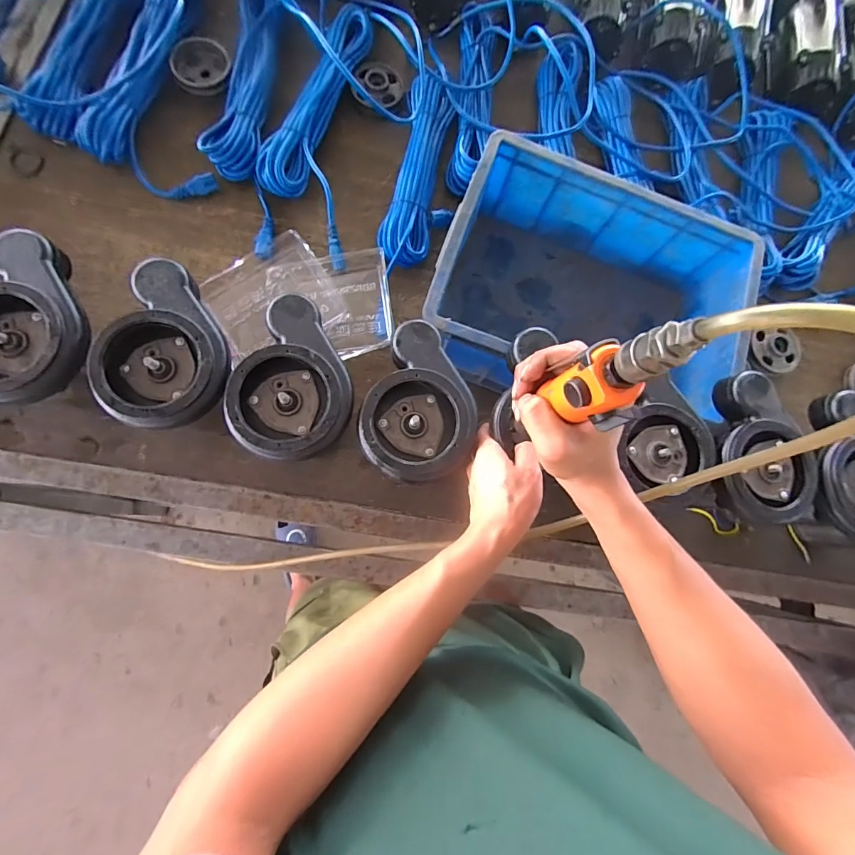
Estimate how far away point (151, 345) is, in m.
0.402
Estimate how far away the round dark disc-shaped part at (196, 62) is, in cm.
66.7
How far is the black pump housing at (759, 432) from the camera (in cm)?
47.2
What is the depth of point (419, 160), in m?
0.640
